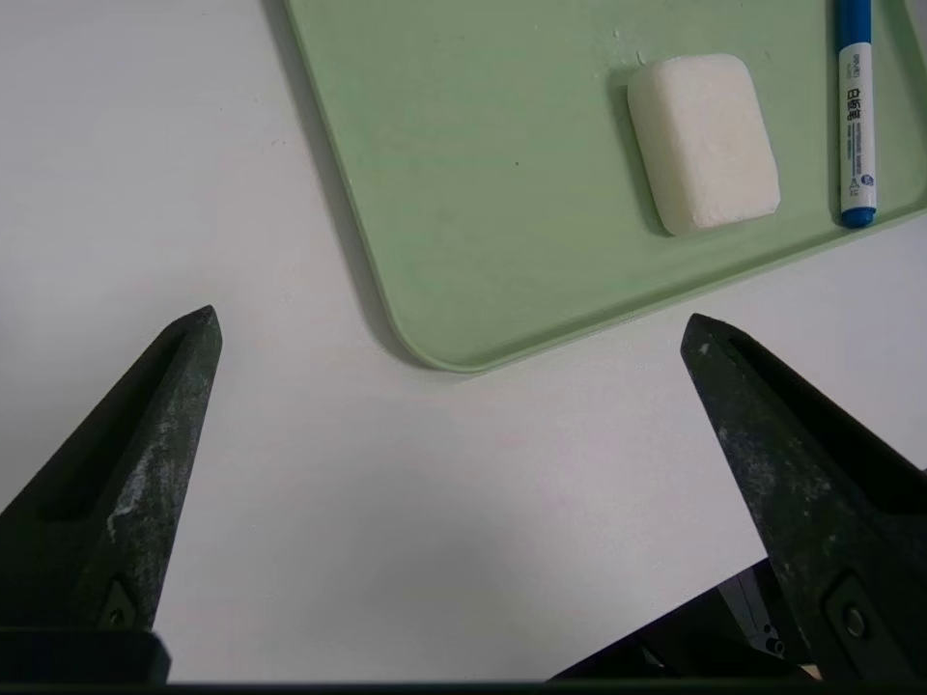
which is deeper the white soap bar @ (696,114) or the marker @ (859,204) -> The marker
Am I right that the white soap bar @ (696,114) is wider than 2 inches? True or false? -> True
